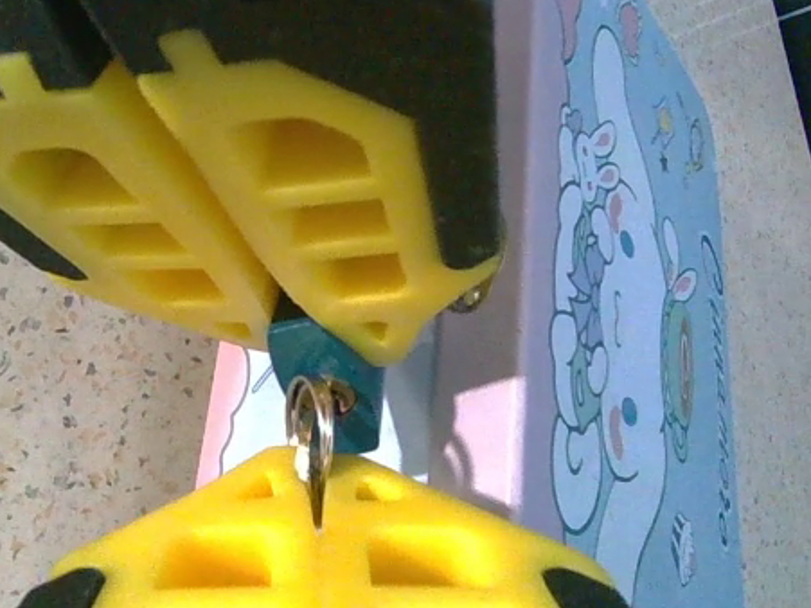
Operator: Does the extended centerline of the gripper come within 0.03 m of the padlock located at x=317, y=358?
Robot: Yep.
Operator: How much should the hand move in the plane normal to the approach direction to point right at the key located at x=311, y=461?
Robot: Left by 0.001 m, up by 0.009 m.
Operator: The tin located at x=614, y=295 on the left side of the tool?
Robot: Nope.
